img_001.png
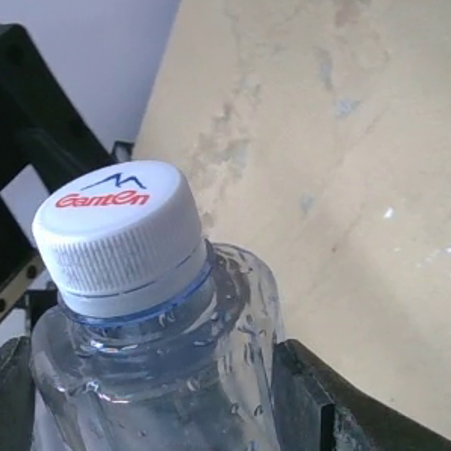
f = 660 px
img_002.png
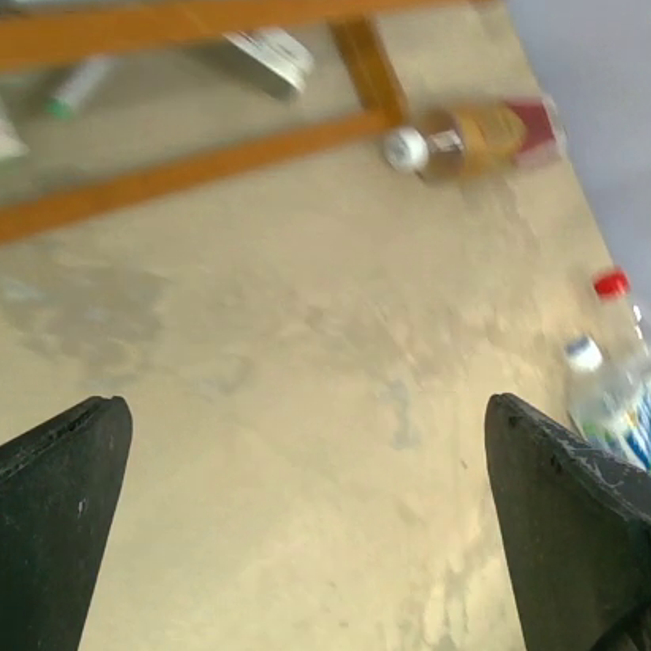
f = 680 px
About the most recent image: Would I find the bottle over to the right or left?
right
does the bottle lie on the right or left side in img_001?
left
